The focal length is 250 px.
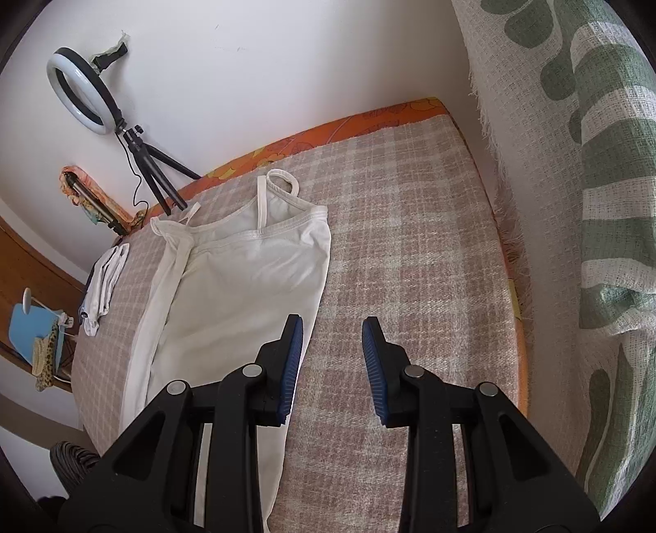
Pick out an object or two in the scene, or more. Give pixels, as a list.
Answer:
- tripod (81, 94)
- green-and-white patterned blanket (594, 164)

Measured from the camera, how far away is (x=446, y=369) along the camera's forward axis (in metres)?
0.135

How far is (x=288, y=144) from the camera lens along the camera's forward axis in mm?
388

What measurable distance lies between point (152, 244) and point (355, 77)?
0.484 meters

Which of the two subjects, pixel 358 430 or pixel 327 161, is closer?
pixel 358 430

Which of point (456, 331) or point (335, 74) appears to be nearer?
point (456, 331)

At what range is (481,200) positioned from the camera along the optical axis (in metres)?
0.176

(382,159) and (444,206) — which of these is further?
(382,159)

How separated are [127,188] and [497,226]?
2.645ft

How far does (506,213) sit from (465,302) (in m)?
0.110

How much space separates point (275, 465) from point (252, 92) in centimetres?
47.1

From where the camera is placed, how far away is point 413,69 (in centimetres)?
27.6

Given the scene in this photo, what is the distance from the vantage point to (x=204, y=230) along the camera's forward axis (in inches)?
13.41

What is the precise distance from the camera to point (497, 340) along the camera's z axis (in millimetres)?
127

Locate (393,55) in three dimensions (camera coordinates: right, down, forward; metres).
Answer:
(0.090, -0.286, 0.260)

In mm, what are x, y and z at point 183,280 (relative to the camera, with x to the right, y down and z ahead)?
(-199, 29, 303)

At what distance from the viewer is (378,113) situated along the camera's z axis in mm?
335

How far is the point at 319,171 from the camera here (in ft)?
0.967
